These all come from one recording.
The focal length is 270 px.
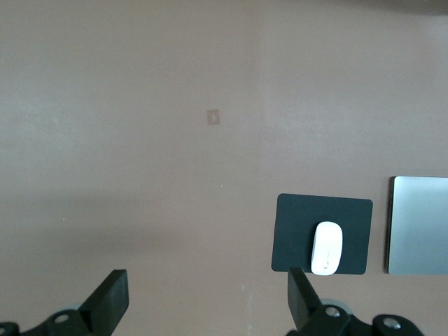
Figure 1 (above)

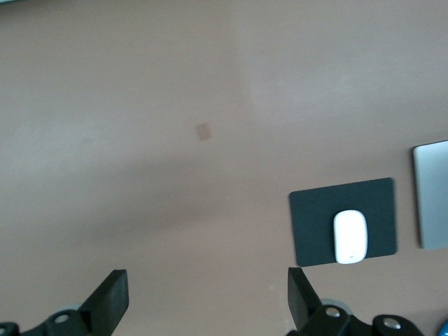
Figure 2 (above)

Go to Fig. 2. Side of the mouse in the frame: right.
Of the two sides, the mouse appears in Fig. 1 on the right.
